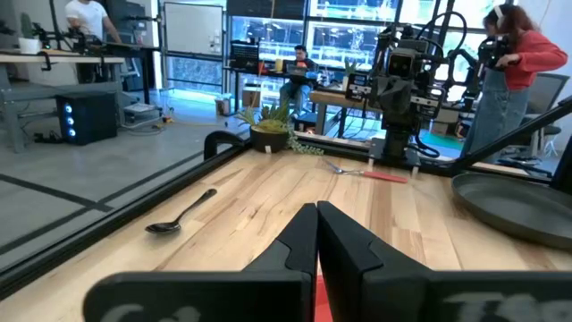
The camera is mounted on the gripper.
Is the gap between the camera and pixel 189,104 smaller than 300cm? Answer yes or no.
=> no
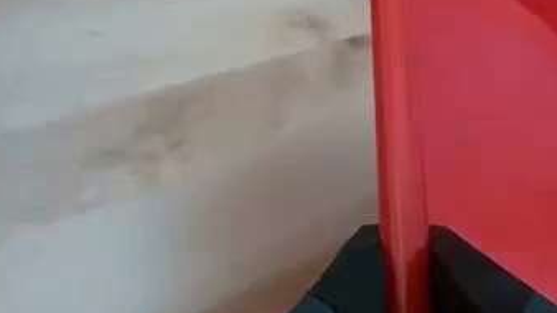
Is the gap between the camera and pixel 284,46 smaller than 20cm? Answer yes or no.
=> no
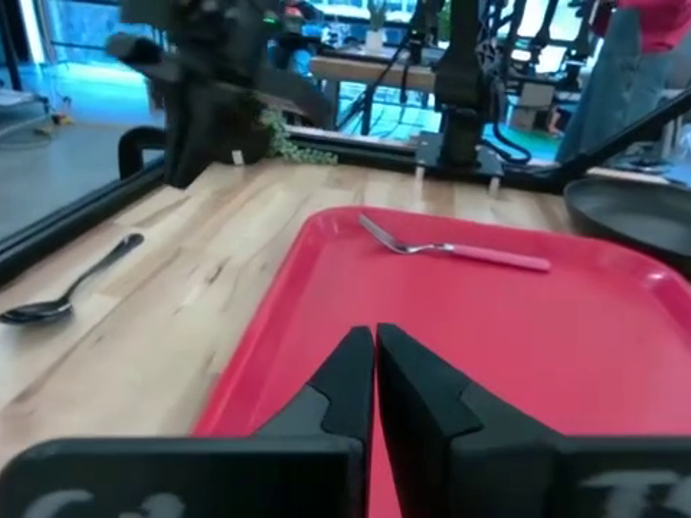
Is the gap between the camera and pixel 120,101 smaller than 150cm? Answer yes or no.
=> no
